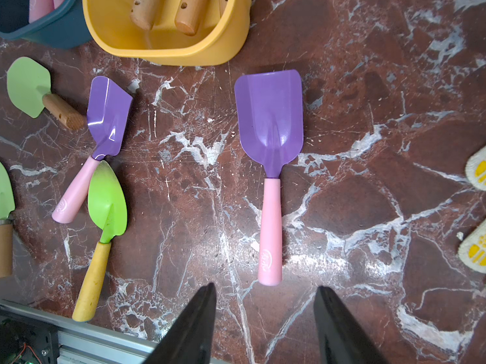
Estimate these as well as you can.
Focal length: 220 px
Prompt: Using only one horizontal arrow key, which one, right or left, walks a crosshair from the yellow handle seen at (x=92, y=282) onto the purple shovel seen at (x=269, y=119)?
a. left
b. right
Response: b. right

Prompt: If this image is rotated 90 degrees clockwise, would the yellow handle seen at (x=92, y=282) end up below or above the gripper?
a. below
b. above
Response: b. above

